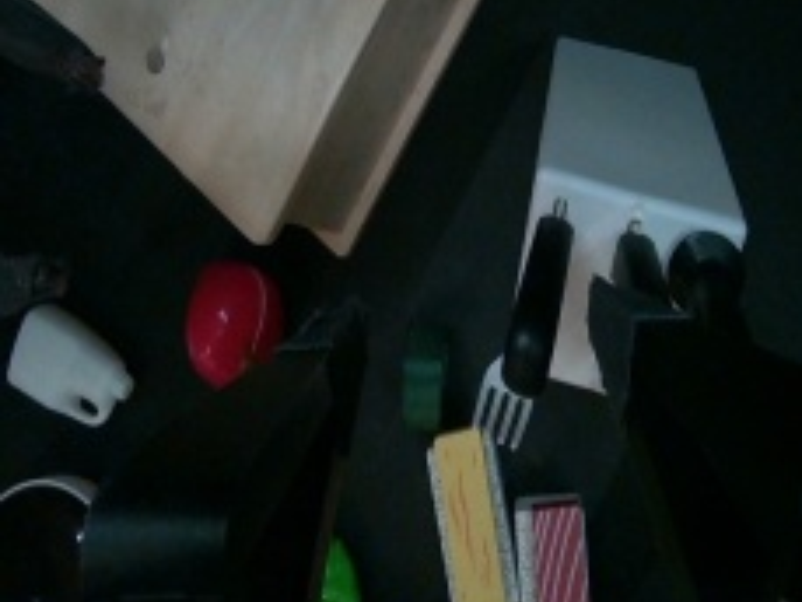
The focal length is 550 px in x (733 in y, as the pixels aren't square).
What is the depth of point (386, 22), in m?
0.228
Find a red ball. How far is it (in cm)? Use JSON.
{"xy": [236, 316], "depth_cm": 29.7}
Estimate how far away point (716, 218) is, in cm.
17.6
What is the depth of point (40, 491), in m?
0.342
